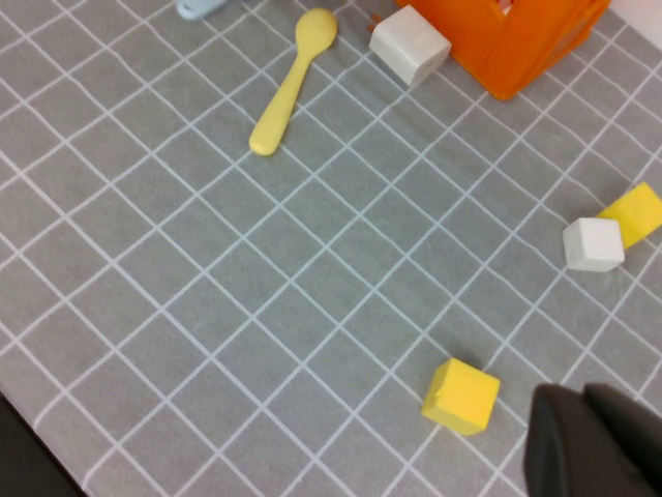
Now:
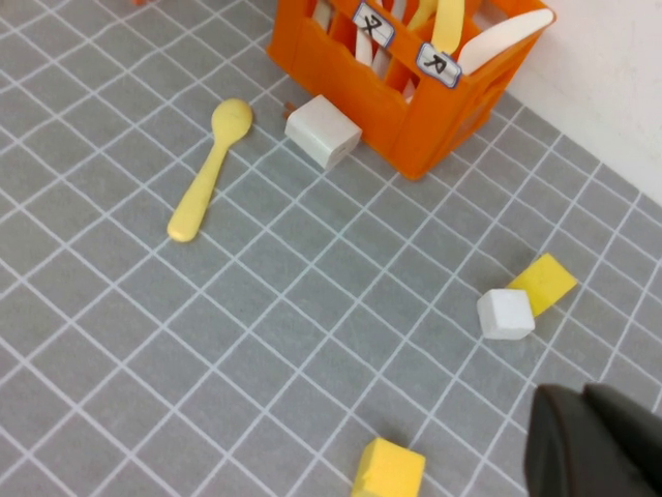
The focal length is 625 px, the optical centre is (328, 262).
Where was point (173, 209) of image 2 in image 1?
[255, 122]
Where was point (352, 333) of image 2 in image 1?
[429, 256]
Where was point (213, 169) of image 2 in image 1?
[295, 81]
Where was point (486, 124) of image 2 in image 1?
[585, 43]
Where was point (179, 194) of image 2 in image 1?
[261, 106]
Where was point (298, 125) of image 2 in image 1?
[384, 37]
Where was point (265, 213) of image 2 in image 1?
[346, 130]
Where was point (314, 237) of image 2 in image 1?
[396, 157]
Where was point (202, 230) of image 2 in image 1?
[282, 144]
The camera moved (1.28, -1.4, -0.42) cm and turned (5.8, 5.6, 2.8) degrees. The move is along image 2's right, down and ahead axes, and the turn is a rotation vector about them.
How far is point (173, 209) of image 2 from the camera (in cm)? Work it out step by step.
Same point in image 1: (255, 122)
Lens distortion: small
Without the rotation = (255, 122) rotated by (-5.8, -5.6, -2.8) degrees = (189, 191)
Shift in y = 191 − 209 = -18 px
Pixels from centre = 191 − 262 = -71 px
Depth = (focal length × move down − pixels from centre × move ahead) ÷ shift = (625 × (-1.4) − (-71) × (-0.42)) ÷ (-18) = (-875 − 29.82) ÷ (-18) = -904.82 ÷ (-18) = 50.3 cm
